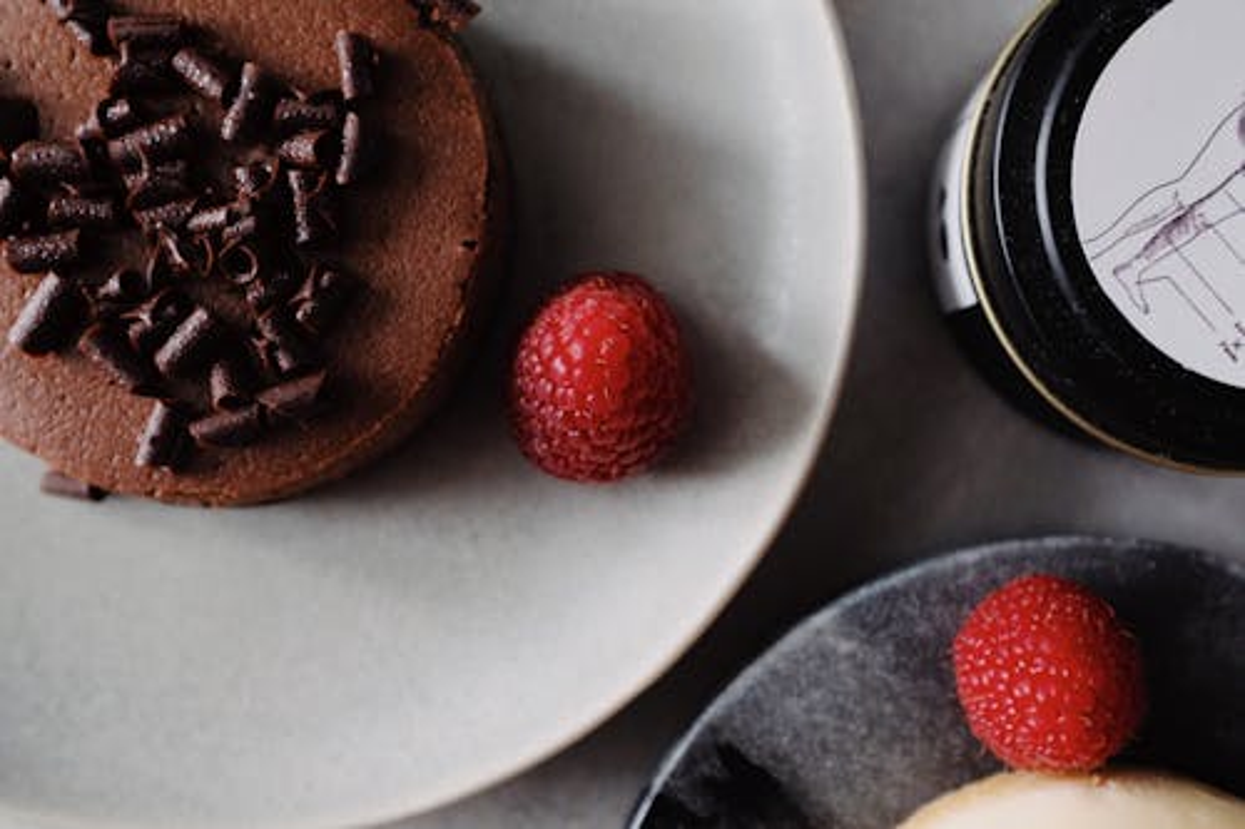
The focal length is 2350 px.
Would a ruler show the red raspberry at (601, 379) as wider than 0.03m? Return a boolean.
False

Distance from the chocolate shaving at (153, 143) to the red raspberry at (601, 379)? Round it.
0.05m

